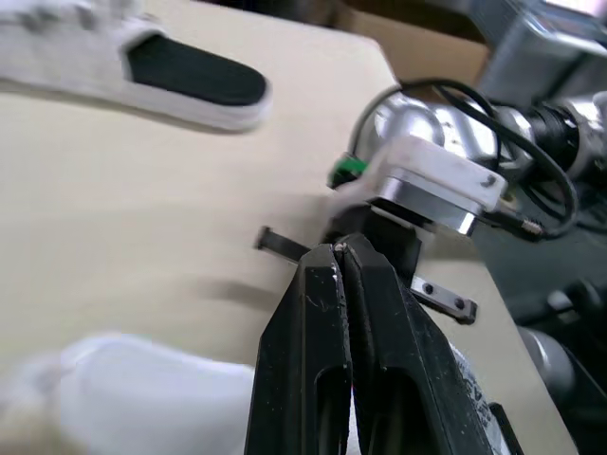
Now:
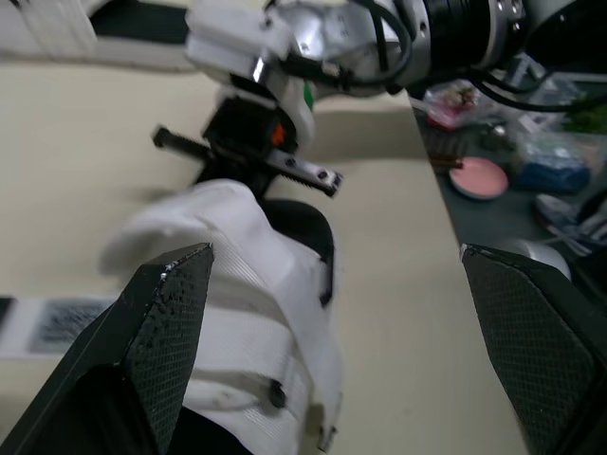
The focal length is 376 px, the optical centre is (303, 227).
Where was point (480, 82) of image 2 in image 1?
[527, 191]
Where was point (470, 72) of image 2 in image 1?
[527, 184]
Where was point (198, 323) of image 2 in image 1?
on the gripper
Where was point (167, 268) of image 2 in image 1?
on the gripper
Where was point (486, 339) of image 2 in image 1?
on the gripper
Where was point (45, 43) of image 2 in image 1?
[59, 77]
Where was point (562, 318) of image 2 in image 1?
on the gripper
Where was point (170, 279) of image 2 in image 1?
on the gripper
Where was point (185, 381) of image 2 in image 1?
on the gripper
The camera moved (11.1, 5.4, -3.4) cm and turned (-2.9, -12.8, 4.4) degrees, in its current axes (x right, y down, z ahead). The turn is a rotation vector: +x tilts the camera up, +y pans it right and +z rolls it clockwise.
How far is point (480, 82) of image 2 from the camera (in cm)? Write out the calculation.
Same point in image 1: (527, 191)
Lens distortion: small
Without the rotation = (527, 191) rotated by (2.9, 12.8, -4.4) degrees = (658, 139)
Disparity in x = 658 − 480 = 178 px
Pixels from centre = 658 − 303 = 355 px
Depth = (focal length × move right − pixels from centre × move ahead) / disparity = (376 × 11.1 − 355 × (-3.4)) / 178 = (4173.6 − (-1207)) / 178 = 5380.6 / 178 = 30.2 cm
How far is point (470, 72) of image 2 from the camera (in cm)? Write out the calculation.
Same point in image 1: (527, 184)
Lens distortion: small
Without the rotation = (527, 184) rotated by (2.9, 12.8, -4.4) degrees = (658, 131)
Disparity in x = 658 − 470 = 188 px
Pixels from centre = 658 − 303 = 355 px
Depth = (focal length × move right − pixels from centre × move ahead) / disparity = (376 × 11.1 − 355 × (-3.4)) / 188 = (4173.6 − (-1207)) / 188 = 5380.6 / 188 = 28.6 cm
